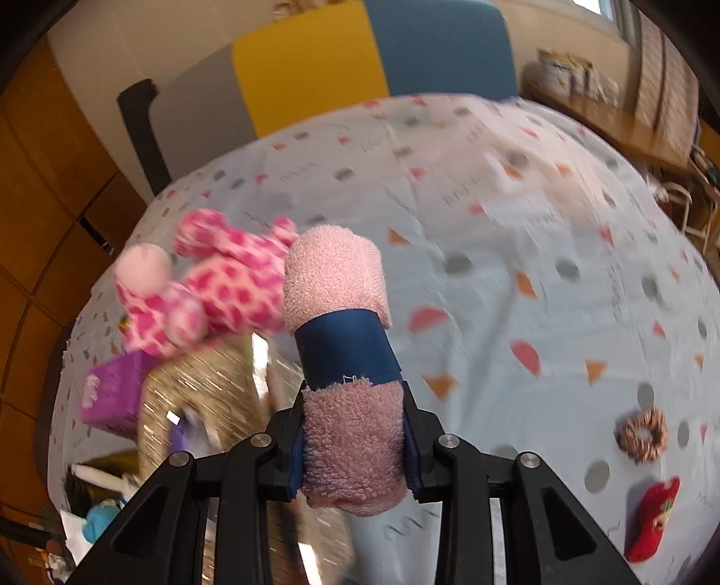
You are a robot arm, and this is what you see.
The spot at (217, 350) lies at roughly 0.158 metres from the camera.
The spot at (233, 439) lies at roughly 0.125 metres from the camera.
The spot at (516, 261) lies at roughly 0.248 metres from the camera.
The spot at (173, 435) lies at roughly 0.130 metres from the camera.
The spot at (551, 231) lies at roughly 0.254 metres from the camera.
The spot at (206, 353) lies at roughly 0.157 metres from the camera.
